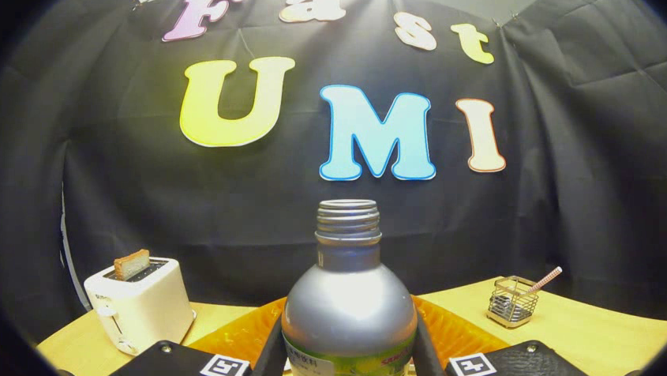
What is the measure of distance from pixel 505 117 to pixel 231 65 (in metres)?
0.928

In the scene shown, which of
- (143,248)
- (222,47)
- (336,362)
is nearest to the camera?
(336,362)

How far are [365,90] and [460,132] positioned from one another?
0.324m

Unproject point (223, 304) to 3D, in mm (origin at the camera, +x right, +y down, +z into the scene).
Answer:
(-278, 326, 541)

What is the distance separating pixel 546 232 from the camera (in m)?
0.719

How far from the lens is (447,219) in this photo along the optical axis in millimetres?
664

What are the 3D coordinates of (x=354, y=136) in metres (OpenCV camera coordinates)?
(0.052, -0.149, 0.636)

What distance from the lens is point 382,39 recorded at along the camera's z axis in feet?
2.316

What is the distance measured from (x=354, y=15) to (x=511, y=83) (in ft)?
2.286

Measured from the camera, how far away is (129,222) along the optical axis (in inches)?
20.31

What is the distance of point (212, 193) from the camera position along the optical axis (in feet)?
1.841

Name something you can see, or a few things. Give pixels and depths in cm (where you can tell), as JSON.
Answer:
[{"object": "matt silver metal bottle", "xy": [349, 313], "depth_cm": 8.9}, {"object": "small holder", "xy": [513, 300]}, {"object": "cream toaster", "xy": [142, 302], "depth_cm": 24.4}]

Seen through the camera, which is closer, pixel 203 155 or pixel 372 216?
pixel 372 216

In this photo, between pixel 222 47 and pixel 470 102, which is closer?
pixel 222 47

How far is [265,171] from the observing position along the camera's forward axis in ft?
1.930

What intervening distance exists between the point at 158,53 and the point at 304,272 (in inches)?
34.40

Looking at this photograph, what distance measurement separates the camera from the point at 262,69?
0.615 meters

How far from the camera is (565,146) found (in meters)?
0.661
